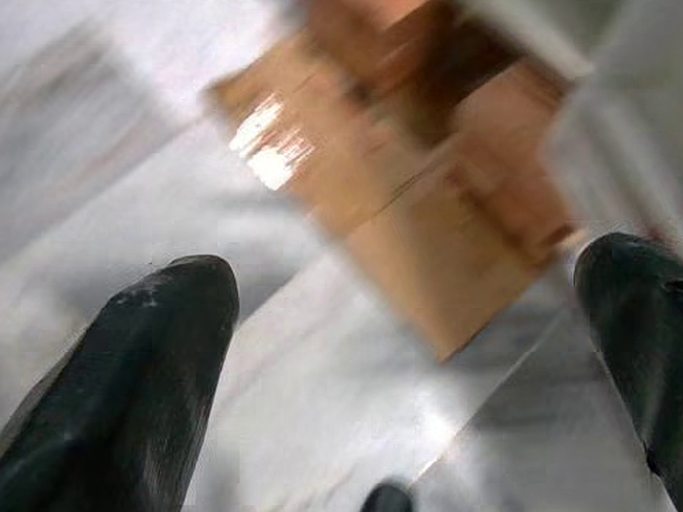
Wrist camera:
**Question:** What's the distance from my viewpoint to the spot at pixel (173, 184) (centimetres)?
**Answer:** Around 88 cm.

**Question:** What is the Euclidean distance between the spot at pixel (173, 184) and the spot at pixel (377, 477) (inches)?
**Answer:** Around 21 in.

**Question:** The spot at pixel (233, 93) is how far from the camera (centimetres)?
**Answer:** Around 94 cm.

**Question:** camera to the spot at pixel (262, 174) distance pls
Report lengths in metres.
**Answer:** Around 0.89 m.

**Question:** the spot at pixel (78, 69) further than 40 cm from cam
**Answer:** Yes.

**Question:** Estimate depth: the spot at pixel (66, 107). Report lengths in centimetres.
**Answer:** Around 93 cm.

